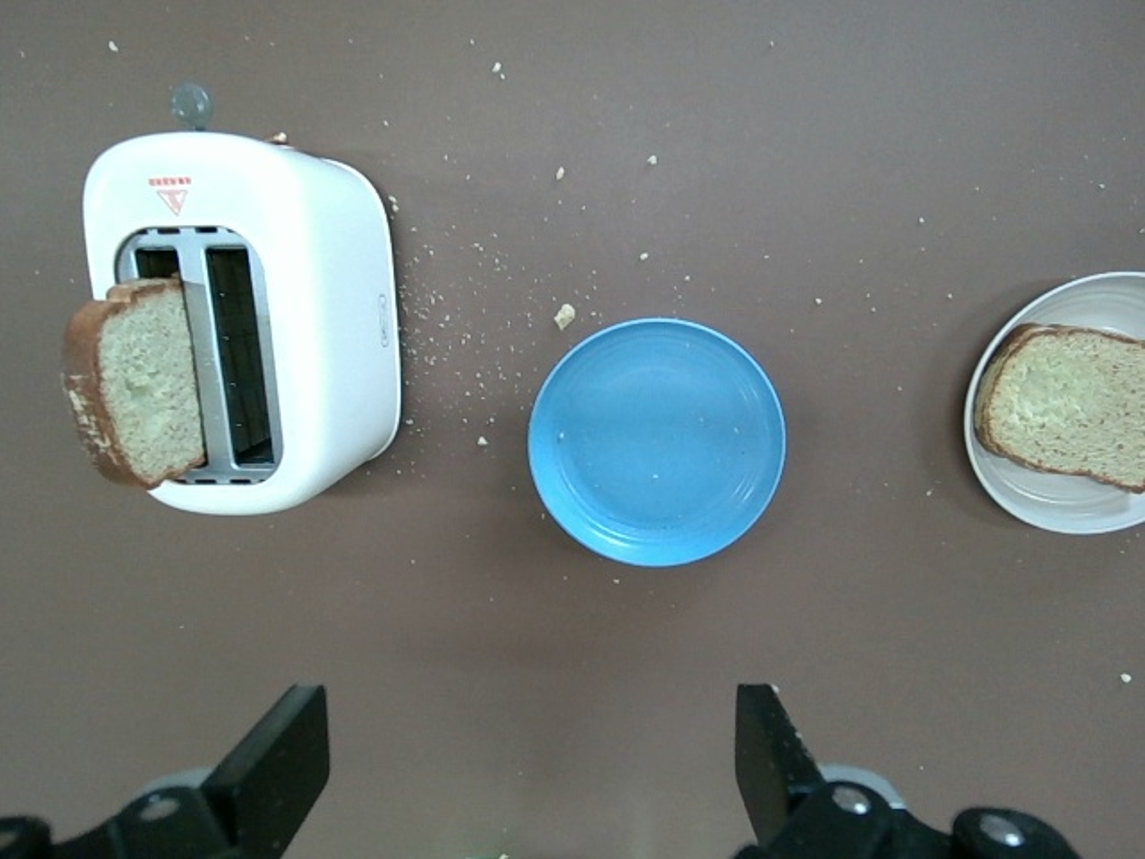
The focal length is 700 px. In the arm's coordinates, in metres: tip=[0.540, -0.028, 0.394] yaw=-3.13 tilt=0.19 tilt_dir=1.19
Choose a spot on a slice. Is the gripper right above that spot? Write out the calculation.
Slice: at (129, 357)
Spot straight below the gripper: (602, 383)
Offset right in the picture ≈ -0.234 m
Offset up in the picture ≈ 0.055 m
Picture right, in the arm's axes = (cos(yaw), sin(yaw)) = (cos(-3.13), sin(-3.13)) = (-1.000, -0.012)
Picture up, in the arm's axes = (-sin(yaw), cos(yaw)) = (0.012, -1.000)
Move = offset right × picture right + offset up × picture up = -0.234 × (-1.000, -0.012) + 0.055 × (0.012, -1.000) = (0.235, -0.052) m
Goal = tip + move = (0.540, -0.028) + (0.235, -0.052) = (0.775, -0.080) m
Distance to move = √(0.235² + (-0.052)²) = 0.241 m
Lined up (within 0.02 m)? 0.241 ≥ 0.02, so no
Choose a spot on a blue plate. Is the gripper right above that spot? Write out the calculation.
Blue plate: at (657, 439)
Spot straight below the gripper: (602, 383)
Offset right in the picture ≈ 0.042 m
Offset up in the picture ≈ -0.046 m
Picture right, in the arm's axes = (cos(yaw), sin(yaw)) = (cos(-3.13), sin(-3.13)) = (-1.000, -0.012)
Picture up, in the arm's axes = (-sin(yaw), cos(yaw)) = (0.012, -1.000)
Move = offset right × picture right + offset up × picture up = 0.042 × (-1.000, -0.012) + (-0.046) × (0.012, -1.000) = (-0.043, 0.045) m
Goal = tip + move = (0.540, -0.028) + (-0.043, 0.045) = (0.497, 0.017) m
Distance to move = √((-0.043)² + 0.045²) = 0.062 m
Lined up (within 0.02 m)? 0.062 ≥ 0.02, so no
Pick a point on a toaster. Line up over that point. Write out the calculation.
Toaster: at (272, 231)
Spot straight below the gripper: (602, 383)
Offset right in the picture ≈ -0.175 m
Offset up in the picture ≈ 0.116 m
Picture right, in the arm's axes = (cos(yaw), sin(yaw)) = (cos(-3.13), sin(-3.13)) = (-1.000, -0.012)
Picture up, in the arm's axes = (-sin(yaw), cos(yaw)) = (0.012, -1.000)
Move = offset right × picture right + offset up × picture up = -0.175 × (-1.000, -0.012) + 0.116 × (0.012, -1.000) = (0.176, -0.114) m
Goal = tip + move = (0.540, -0.028) + (0.176, -0.114) = (0.716, -0.142) m
Distance to move = √(0.176² + (-0.114)²) = 0.210 m
Lined up before moving (within 0.02 m)? 0.210 ≥ 0.02, so no
